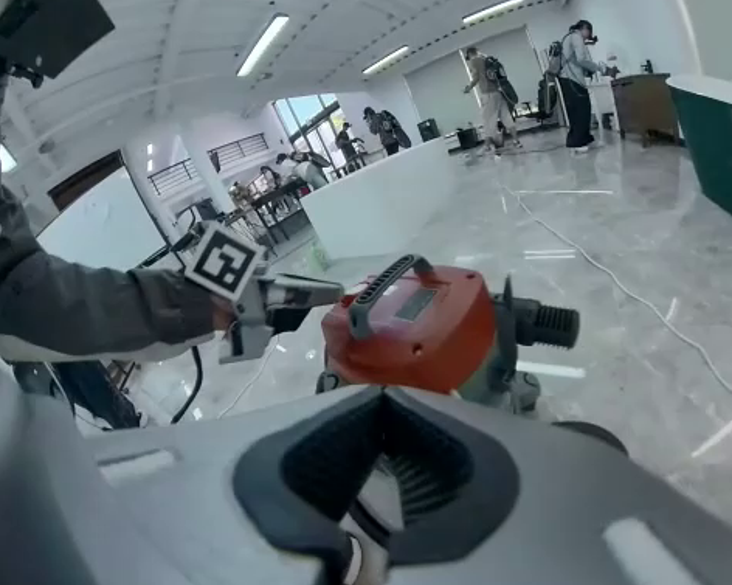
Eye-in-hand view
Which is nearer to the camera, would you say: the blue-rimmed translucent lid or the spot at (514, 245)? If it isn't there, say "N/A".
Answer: N/A
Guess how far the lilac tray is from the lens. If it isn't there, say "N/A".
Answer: N/A
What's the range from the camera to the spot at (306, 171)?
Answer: I'd estimate 340 cm.
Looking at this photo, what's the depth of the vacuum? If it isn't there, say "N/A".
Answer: Looks like 24 cm.
